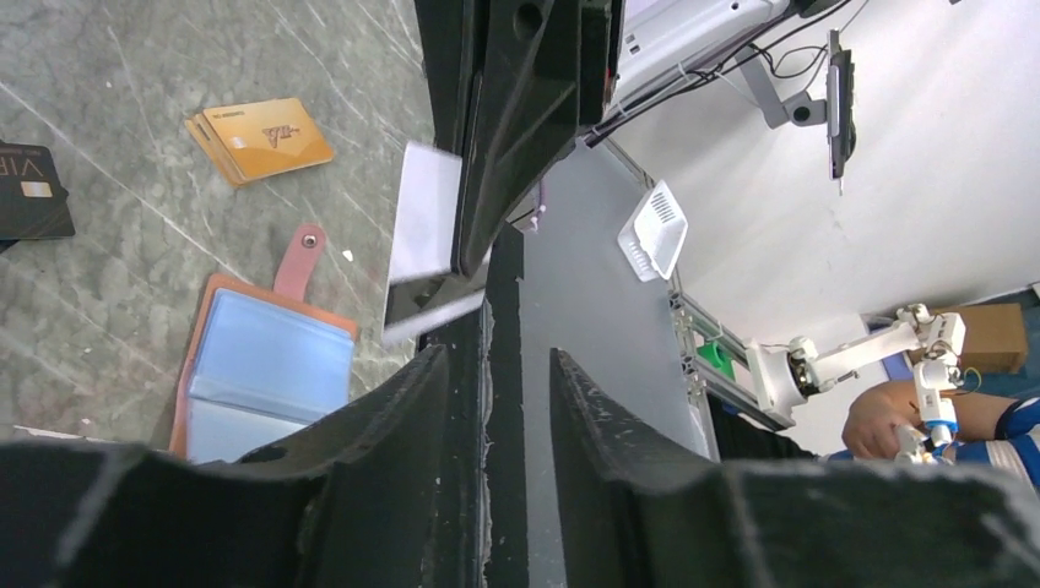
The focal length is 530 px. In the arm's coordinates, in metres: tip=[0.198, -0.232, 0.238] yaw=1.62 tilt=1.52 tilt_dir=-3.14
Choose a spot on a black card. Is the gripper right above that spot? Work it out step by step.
Black card: pixel (33, 196)
Spot straight below the gripper: (201, 500)
Error right in the picture ≈ -0.130 m
Error up in the picture ≈ 0.126 m
Picture right, in the arm's axes = (cos(yaw), sin(yaw)) = (cos(1.62), sin(1.62)) = (-0.049, 0.999)
Picture up, in the arm's axes = (-sin(yaw), cos(yaw)) = (-0.999, -0.049)
Move = error right × picture right + error up × picture up = -0.130 × (-0.049, 0.999) + 0.126 × (-0.999, -0.049) = (-0.120, -0.136) m
New position = tip + move = (0.198, -0.232) + (-0.120, -0.136) = (0.078, -0.368) m
Distance to move = √((-0.120)² + (-0.136)²) = 0.181 m
Lined up (within 0.02 m)? 0.181 ≥ 0.02, so no
